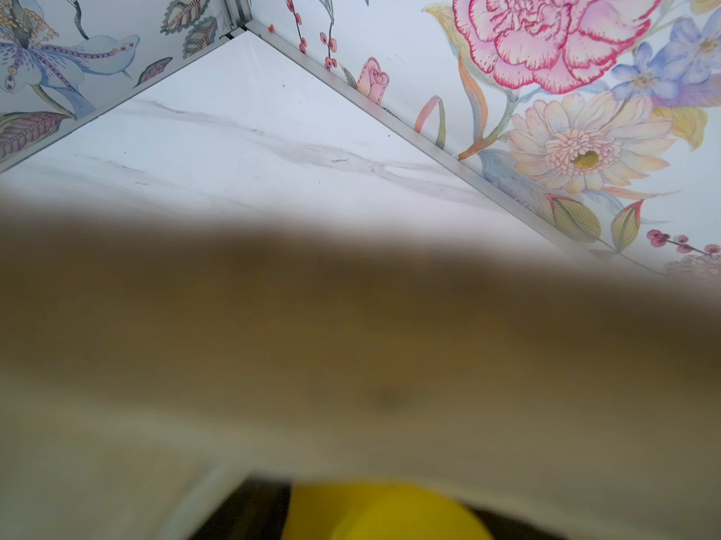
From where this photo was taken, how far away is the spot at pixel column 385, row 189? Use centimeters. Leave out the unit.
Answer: 35.8
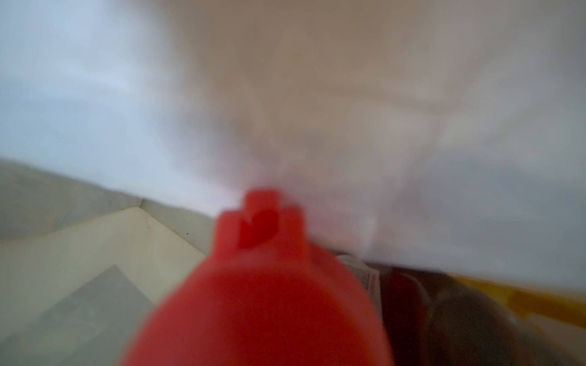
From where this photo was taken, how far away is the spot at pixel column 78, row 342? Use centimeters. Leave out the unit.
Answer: 11.1
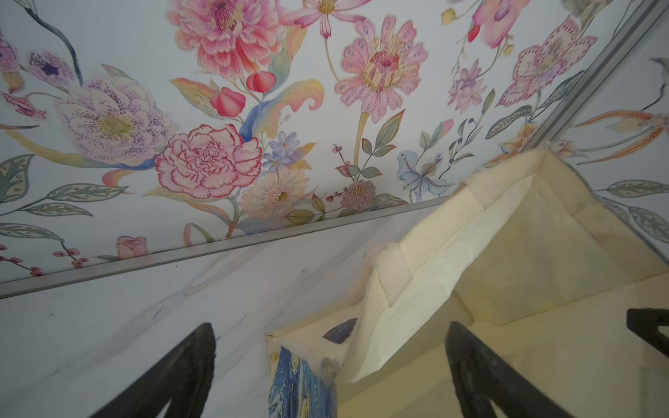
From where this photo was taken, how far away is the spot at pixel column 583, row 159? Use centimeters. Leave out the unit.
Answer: 53.4
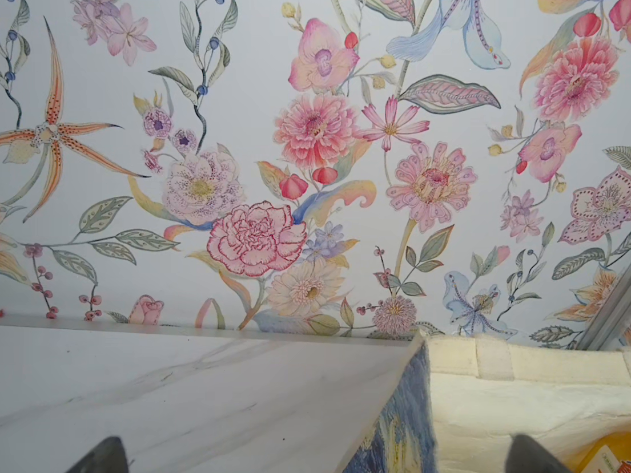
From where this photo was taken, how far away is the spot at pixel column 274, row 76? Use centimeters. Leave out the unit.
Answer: 50.9
